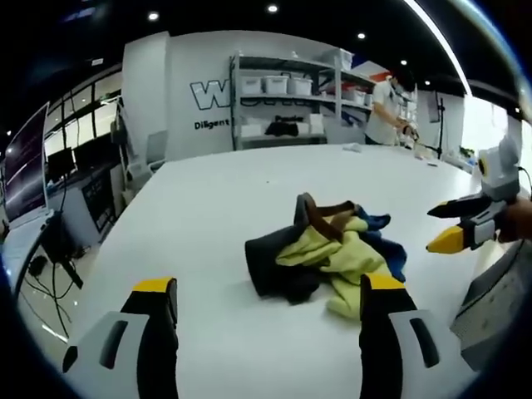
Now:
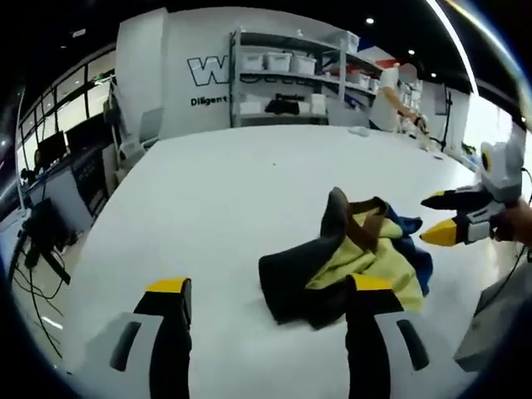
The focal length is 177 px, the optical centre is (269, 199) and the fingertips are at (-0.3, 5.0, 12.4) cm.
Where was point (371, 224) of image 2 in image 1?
[339, 220]
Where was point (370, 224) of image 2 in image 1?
[337, 221]
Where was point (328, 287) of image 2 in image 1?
[297, 265]
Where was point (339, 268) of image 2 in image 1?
[308, 253]
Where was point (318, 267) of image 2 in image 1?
[284, 246]
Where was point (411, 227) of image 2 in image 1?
[379, 222]
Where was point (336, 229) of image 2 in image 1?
[298, 220]
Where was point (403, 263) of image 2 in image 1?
[369, 250]
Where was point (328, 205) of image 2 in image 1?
[297, 205]
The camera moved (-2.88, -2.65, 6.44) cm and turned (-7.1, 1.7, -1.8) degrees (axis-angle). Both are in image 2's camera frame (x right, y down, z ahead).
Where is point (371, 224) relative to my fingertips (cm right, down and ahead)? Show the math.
Same point in image 1: (339, 220)
Lens distortion: too large to triangulate
Depth ≈ 18.7 cm
Right of the camera ≈ 12.4 cm
Down from the camera ≈ 3.0 cm
From the fingertips = (right, down, depth) − fingertips = (12.4, 3.0, 18.7) − (-0.3, 5.0, 12.4) = (12.7, -2.0, 6.3) cm
Between the fingers? no
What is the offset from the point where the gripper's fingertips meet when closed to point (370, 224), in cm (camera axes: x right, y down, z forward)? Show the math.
Same point in image 1: (337, 221)
Lens distortion: too large to triangulate
Depth ≈ 18.7 cm
Right of the camera ≈ 12.1 cm
Down from the camera ≈ 3.0 cm
From the fingertips = (right, down, depth) − fingertips = (12.1, 3.0, 18.7) − (-0.3, 5.0, 12.4) = (12.4, -2.0, 6.3) cm
Between the fingers? no
